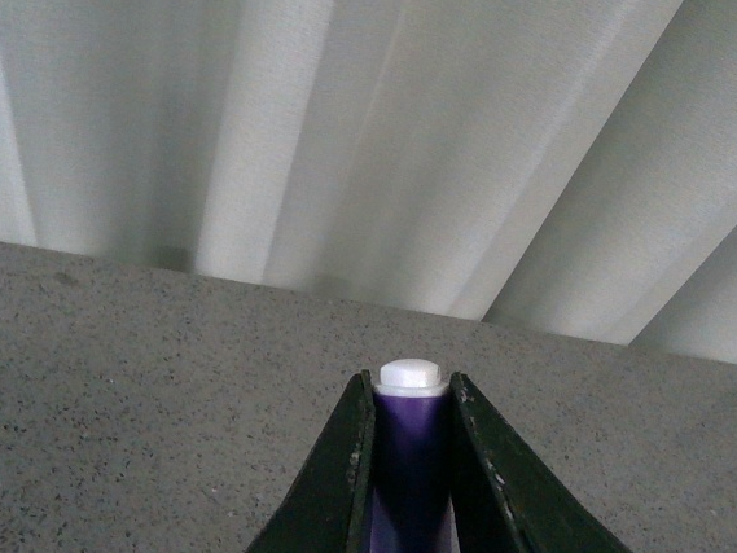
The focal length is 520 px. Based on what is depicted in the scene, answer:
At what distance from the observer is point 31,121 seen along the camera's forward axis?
27.8cm

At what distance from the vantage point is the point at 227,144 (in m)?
0.321

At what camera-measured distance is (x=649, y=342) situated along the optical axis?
522 mm

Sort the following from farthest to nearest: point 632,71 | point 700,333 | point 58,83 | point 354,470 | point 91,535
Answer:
1. point 700,333
2. point 632,71
3. point 58,83
4. point 91,535
5. point 354,470

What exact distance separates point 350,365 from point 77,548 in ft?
0.600

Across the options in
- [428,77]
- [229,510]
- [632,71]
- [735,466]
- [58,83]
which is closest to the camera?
[229,510]

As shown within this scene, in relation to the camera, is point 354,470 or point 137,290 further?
point 137,290

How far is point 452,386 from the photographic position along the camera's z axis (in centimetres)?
9.3

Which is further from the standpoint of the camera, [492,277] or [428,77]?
[492,277]

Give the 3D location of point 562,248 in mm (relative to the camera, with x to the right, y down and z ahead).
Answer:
(166, -24, 446)

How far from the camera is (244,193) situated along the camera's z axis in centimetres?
33.2

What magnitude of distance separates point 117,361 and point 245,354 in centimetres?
7.4

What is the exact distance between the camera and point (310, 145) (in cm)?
31.5

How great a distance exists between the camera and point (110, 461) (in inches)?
9.42

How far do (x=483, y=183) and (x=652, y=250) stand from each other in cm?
15.6

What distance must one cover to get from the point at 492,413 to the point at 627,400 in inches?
15.41

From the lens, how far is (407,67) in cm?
33.5

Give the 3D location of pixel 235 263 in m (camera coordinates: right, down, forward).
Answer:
(-0.095, -0.009, 0.368)

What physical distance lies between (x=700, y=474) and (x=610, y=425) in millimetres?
70

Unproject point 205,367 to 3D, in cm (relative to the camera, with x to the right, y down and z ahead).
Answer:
(-9.7, 5.4, 30.3)

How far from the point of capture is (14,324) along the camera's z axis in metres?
0.282

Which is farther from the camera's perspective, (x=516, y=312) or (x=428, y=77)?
(x=516, y=312)

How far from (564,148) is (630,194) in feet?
0.321
